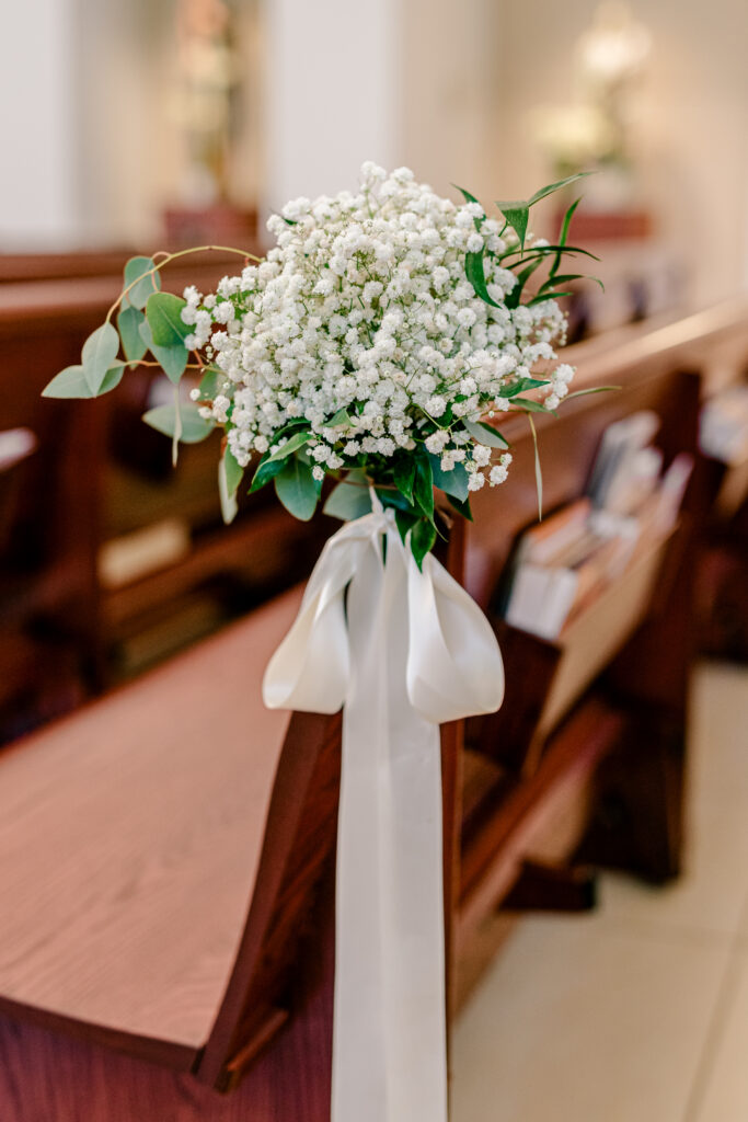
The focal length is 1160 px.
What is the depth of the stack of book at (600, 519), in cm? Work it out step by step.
Endpoints: (658, 427), (503, 620)
Actual size: about 32.8 cm
Apparent size = sqrt((658 - 503)^2 + (620 - 427)^2) = 248 px
Depth = focal length * actual size / apparent size = 1160 * 32.8 / 248 = 153.4 cm
